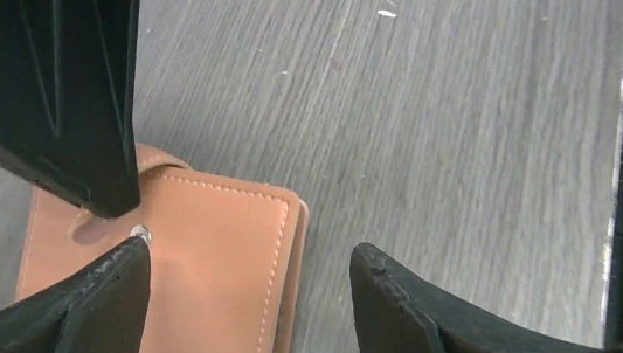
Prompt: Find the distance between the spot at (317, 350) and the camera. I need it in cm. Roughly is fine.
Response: approximately 18 cm

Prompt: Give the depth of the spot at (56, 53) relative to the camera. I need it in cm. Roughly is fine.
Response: approximately 11 cm

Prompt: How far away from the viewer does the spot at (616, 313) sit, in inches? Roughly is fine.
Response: approximately 7 in

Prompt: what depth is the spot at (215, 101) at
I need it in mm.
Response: approximately 233 mm

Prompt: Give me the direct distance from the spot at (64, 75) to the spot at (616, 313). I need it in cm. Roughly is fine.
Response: approximately 18 cm

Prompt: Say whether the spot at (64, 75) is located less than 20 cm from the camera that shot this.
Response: yes

